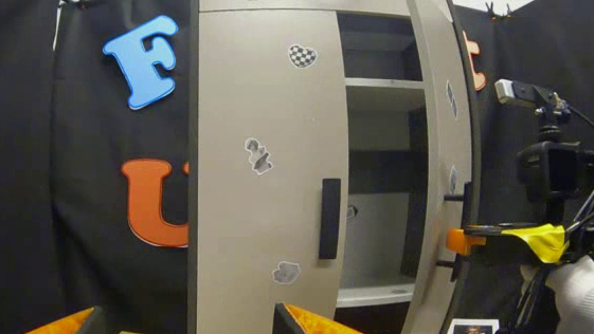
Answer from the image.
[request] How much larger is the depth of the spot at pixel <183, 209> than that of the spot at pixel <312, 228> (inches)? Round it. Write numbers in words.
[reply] sixteen inches
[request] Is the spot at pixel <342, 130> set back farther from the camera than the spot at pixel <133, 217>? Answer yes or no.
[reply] no
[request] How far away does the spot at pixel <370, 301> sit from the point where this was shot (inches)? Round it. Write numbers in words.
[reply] twenty-three inches
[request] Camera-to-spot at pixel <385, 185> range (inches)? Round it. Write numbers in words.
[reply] thirty-three inches
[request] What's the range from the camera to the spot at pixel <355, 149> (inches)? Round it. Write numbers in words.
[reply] thirty-two inches
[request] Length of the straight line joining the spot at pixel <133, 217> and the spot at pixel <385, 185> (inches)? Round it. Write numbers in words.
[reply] twenty-eight inches
